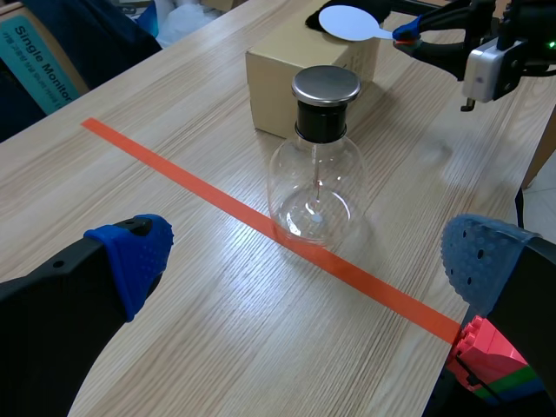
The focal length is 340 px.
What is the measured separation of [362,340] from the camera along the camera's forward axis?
279 millimetres

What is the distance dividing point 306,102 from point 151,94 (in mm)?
367

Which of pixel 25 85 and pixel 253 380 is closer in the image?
pixel 253 380

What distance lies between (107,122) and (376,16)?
1.251ft

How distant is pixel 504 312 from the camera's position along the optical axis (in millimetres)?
86

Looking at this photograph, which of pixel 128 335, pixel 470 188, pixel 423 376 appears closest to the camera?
pixel 423 376

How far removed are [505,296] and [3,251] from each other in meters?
0.45

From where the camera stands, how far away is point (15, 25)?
1.595 feet

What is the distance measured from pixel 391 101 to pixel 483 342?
0.34 m

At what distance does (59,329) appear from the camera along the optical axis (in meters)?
0.07

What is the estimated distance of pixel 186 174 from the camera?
1.336ft

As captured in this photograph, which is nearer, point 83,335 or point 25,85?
point 83,335

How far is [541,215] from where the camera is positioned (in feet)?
3.81

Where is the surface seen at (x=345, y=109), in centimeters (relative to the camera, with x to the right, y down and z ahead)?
(4.6, -7.7, 24.5)

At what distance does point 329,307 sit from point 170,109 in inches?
14.24

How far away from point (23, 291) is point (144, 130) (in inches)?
17.52

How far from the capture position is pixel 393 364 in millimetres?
267

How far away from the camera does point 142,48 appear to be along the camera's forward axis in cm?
67.0

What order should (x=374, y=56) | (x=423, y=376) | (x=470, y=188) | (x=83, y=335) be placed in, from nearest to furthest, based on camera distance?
(x=83, y=335) → (x=423, y=376) → (x=470, y=188) → (x=374, y=56)

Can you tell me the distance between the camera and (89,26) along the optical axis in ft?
1.77

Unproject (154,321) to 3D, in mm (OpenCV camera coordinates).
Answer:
(-112, 93, 301)

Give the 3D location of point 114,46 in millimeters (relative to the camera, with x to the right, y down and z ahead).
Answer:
(-291, -295, 590)
